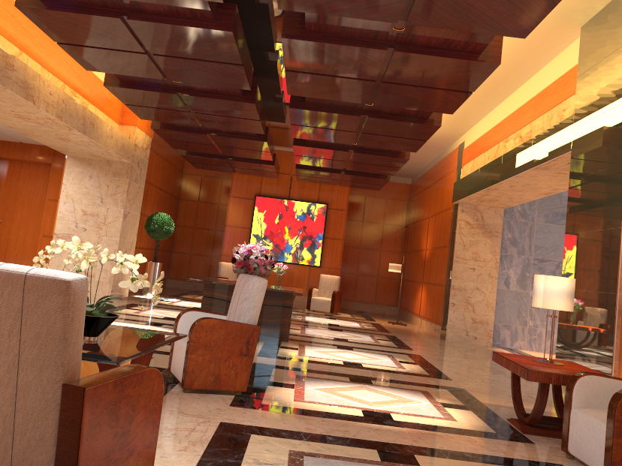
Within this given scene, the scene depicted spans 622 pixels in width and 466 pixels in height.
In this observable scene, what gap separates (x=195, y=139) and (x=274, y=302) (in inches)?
183

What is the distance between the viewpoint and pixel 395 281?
20.1 m

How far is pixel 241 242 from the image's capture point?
1798 centimetres

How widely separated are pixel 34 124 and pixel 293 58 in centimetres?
505

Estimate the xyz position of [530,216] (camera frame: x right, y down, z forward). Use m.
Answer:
(4.44, -0.34, 13.47)

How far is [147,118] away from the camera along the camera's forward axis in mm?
11275

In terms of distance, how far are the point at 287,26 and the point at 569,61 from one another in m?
3.75

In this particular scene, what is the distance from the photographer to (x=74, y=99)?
9.88 metres

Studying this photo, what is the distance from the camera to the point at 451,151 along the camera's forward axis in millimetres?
14537

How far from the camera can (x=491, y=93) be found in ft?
34.3

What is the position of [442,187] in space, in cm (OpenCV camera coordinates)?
(297, -102, 1504)

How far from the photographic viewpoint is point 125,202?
43.8 feet

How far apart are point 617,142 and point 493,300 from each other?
734 centimetres

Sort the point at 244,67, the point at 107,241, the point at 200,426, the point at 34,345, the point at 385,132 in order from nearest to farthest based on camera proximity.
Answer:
the point at 34,345 → the point at 200,426 → the point at 244,67 → the point at 385,132 → the point at 107,241

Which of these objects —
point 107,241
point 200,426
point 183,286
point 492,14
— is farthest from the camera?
point 183,286

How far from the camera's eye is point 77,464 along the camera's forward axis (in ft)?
7.93

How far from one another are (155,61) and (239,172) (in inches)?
357

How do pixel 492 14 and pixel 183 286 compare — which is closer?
pixel 492 14

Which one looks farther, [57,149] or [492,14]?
[57,149]

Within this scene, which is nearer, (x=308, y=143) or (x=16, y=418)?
(x=16, y=418)

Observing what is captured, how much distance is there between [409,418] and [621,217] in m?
2.67

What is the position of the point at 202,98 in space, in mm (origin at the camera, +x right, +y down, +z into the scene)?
(-1544, -1912, 9363)

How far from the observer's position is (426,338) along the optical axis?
13.2 m
